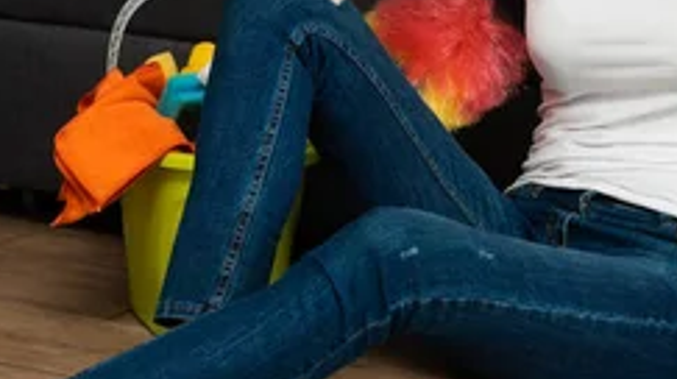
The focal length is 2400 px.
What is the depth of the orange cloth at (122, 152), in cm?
235.7
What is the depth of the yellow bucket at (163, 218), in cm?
244.5
